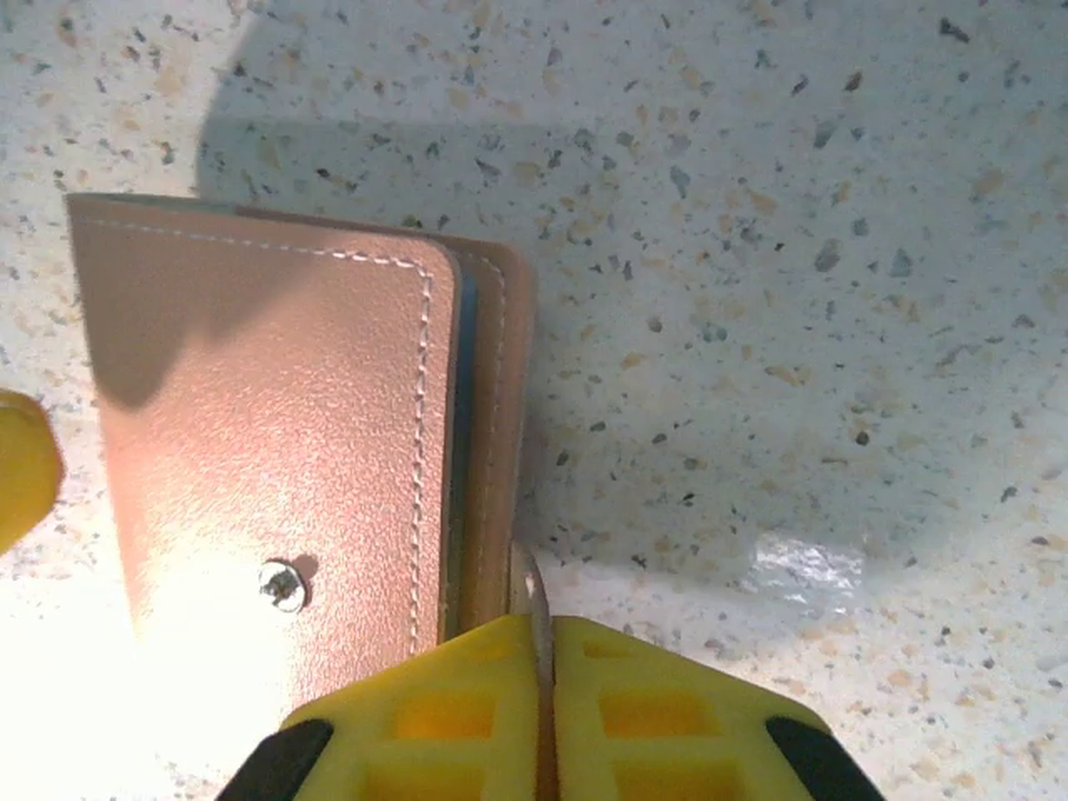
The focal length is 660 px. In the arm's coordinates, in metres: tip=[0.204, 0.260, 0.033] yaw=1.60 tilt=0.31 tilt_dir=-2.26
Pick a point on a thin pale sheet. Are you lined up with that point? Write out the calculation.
Thin pale sheet: pixel (531, 584)
Going straight down, the gripper lands at: (576, 569)
Gap right in the image ≈ -0.002 m
Gap up in the image ≈ 0.012 m (measured in the arm's xy plane; from this camera angle, the point appears below the landing spot)
Image right, in the arm's axes = (cos(yaw), sin(yaw)) = (cos(1.60), sin(1.60)) = (-0.029, 1.000)
Image up, in the arm's axes = (-sin(yaw), cos(yaw)) = (-1.000, -0.029)
Move = gap right × image right + gap up × image up = -0.002 × (-0.029, 1.000) + 0.012 × (-1.000, -0.029) = (-0.012, -0.002) m
Target = tip + move = (0.204, 0.260) + (-0.012, -0.002) = (0.192, 0.258) m
Length of the move = √((-0.012)² + (-0.002)²) = 0.012 m
Lined up (within 0.02 m)? 0.012 < 0.02, so yes
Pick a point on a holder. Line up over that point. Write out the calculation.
Holder: pixel (267, 418)
Going straight down, the gripper lands at: (576, 569)
Gap right in the image ≈ -0.037 m
Gap up in the image ≈ 0.034 m
Image right, in the arm's axes = (cos(yaw), sin(yaw)) = (cos(1.60), sin(1.60)) = (-0.029, 1.000)
Image up, in the arm's axes = (-sin(yaw), cos(yaw)) = (-1.000, -0.029)
Move = gap right × image right + gap up × image up = -0.037 × (-0.029, 1.000) + 0.034 × (-1.000, -0.029) = (-0.033, -0.038) m
Target = tip + move = (0.204, 0.260) + (-0.033, -0.038) = (0.171, 0.222) m
Length of the move = √((-0.033)² + (-0.038)²) = 0.050 m
Lined up before the move (within 0.02 m)? 0.050 ≥ 0.02, so no
